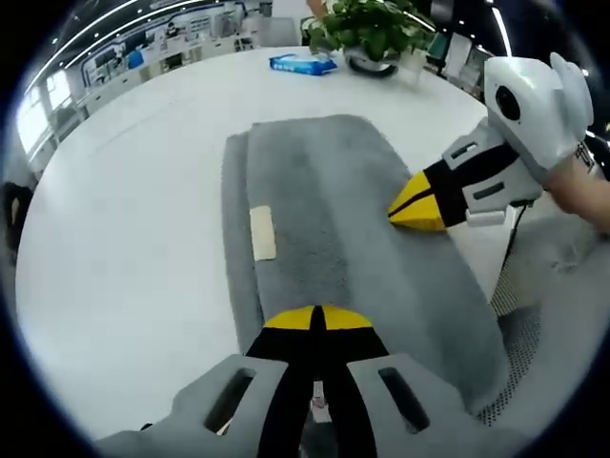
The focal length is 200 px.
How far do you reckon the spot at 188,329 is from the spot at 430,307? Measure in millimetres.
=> 176
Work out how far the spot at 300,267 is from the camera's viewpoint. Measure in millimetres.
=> 137
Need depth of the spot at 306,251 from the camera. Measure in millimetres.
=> 144
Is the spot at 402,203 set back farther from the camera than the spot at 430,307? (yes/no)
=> Yes.
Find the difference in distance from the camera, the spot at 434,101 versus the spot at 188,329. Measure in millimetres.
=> 358
